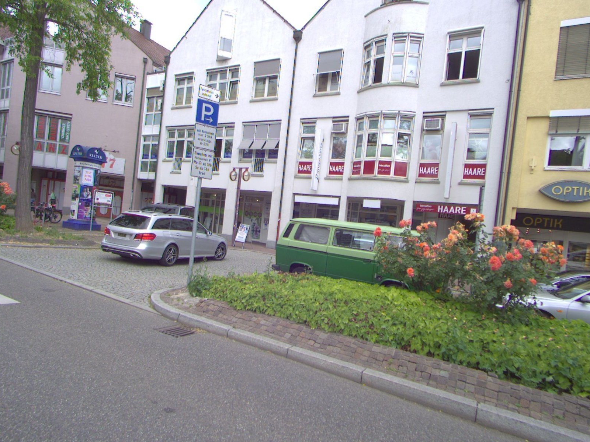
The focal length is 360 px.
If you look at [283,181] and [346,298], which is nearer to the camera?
[346,298]

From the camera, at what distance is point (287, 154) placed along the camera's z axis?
19.9 m

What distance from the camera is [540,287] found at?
4938mm

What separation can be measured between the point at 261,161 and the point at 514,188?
40.2 ft

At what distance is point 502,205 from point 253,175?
40.8 feet

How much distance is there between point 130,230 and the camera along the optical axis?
9.87 meters

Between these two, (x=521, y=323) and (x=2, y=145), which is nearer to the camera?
(x=521, y=323)

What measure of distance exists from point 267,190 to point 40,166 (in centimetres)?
1826

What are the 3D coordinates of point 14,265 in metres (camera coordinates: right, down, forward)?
(-6.25, 0.95, 7.85)

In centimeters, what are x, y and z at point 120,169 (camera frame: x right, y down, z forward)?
(-1329, -374, 2722)

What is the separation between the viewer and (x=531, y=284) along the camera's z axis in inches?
177

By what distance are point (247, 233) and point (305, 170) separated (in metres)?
4.52

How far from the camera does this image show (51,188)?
28.7 m

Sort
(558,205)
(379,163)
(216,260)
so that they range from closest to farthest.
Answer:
1. (216,260)
2. (558,205)
3. (379,163)

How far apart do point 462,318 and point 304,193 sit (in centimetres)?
1479

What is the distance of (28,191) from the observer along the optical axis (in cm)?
1217

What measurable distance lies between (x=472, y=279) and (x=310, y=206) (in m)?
16.9

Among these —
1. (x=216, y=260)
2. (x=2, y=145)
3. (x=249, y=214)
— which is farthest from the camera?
(x=2, y=145)

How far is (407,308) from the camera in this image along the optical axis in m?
5.48

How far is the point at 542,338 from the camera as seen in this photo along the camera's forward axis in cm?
439

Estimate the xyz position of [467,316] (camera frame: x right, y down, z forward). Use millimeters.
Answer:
(2355, 1265, 5044)

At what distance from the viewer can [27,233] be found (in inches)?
477

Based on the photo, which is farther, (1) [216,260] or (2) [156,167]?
(2) [156,167]
